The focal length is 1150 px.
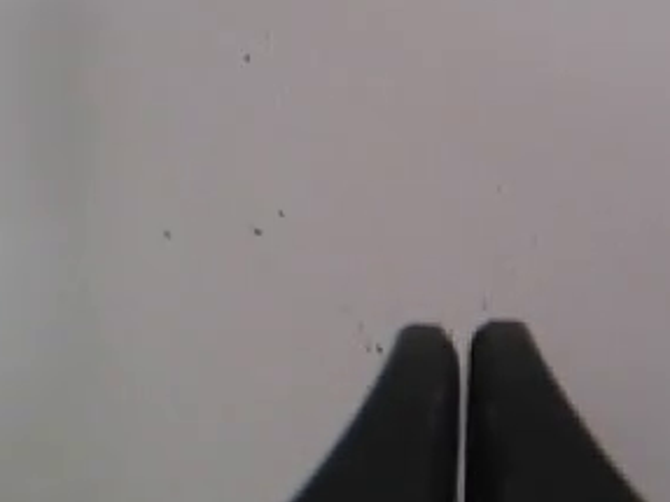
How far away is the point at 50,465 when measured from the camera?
3.507 ft

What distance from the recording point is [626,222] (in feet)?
2.39

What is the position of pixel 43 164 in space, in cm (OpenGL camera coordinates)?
(-24.4, 7.5, -101.0)

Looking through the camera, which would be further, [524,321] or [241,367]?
[241,367]

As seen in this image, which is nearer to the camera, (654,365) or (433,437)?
(433,437)

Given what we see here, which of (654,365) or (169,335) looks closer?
(654,365)

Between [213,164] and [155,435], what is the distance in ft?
0.77

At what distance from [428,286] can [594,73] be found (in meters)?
0.20

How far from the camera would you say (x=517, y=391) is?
10.0 cm

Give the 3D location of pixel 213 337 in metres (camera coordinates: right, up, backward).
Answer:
(-0.094, -0.066, -0.947)

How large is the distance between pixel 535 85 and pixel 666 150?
0.10m

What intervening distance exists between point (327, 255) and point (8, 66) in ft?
1.14

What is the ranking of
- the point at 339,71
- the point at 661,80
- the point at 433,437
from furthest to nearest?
the point at 339,71 > the point at 661,80 > the point at 433,437

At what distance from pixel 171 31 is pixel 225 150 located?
0.10m

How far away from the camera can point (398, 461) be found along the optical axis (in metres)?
0.09

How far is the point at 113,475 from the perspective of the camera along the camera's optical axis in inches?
40.50

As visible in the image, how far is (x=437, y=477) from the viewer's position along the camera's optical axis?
9.1 cm

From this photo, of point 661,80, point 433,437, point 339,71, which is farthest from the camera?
point 339,71

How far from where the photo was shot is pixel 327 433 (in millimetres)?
896

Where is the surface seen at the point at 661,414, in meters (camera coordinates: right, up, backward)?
(0.206, -0.104, -0.731)

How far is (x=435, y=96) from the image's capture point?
2.624ft

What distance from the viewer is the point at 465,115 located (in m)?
0.79

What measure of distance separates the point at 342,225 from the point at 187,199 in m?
0.14
